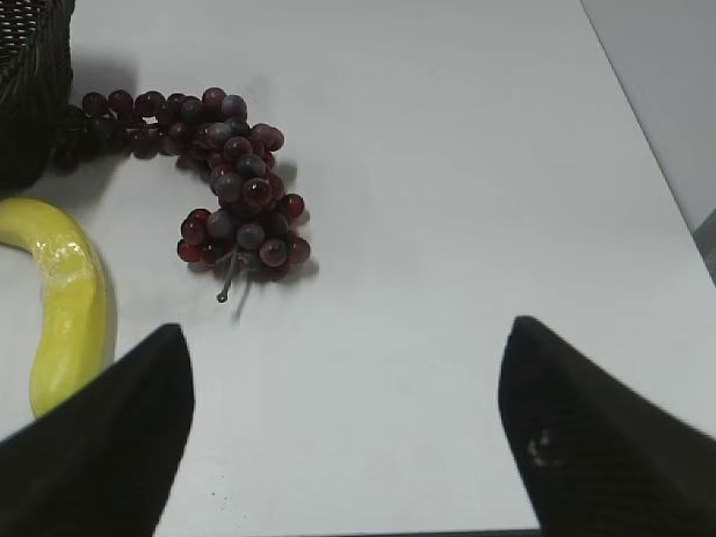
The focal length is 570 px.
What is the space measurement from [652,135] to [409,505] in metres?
0.350

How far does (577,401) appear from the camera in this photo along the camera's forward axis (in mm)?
89

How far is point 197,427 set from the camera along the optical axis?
0.323 metres

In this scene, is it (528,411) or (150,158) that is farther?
(150,158)

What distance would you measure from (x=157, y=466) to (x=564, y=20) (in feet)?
1.898

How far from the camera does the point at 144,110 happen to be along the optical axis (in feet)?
1.395

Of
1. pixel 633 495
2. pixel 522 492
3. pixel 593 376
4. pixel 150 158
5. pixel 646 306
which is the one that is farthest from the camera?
pixel 150 158

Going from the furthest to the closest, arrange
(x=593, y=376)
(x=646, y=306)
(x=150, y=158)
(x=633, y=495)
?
(x=150, y=158)
(x=646, y=306)
(x=593, y=376)
(x=633, y=495)

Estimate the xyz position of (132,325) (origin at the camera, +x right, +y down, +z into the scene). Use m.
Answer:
(-0.140, 0.035, 0.358)

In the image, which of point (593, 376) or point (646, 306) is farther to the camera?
point (646, 306)

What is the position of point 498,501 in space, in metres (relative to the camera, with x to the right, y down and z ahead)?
(0.074, 0.123, 0.306)

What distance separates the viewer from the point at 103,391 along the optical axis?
0.297 ft

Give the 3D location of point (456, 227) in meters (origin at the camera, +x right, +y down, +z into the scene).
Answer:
(0.071, -0.029, 0.408)

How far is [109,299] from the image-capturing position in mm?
365

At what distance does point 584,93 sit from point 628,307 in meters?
0.215

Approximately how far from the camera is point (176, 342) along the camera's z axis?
10.9cm

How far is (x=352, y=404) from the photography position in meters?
0.333

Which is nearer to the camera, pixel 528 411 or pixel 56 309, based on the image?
pixel 528 411

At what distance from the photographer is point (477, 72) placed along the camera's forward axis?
506 millimetres

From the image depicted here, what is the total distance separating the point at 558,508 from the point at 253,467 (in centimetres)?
24.2

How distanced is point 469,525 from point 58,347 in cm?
24.1

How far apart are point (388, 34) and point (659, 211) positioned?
0.944 feet

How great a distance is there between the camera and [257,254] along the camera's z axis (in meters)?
0.360
